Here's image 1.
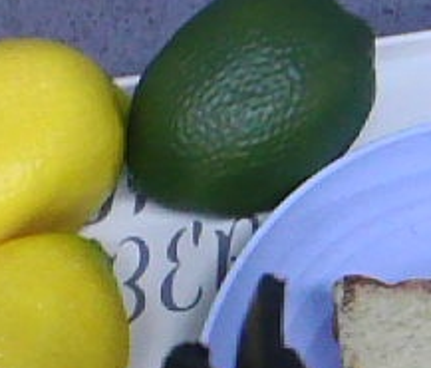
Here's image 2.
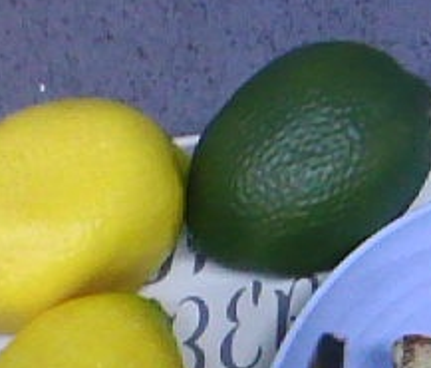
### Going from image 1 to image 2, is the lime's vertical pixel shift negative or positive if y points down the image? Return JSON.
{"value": "positive"}

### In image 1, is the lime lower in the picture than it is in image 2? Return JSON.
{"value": "no"}

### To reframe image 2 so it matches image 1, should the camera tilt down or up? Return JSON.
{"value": "down"}

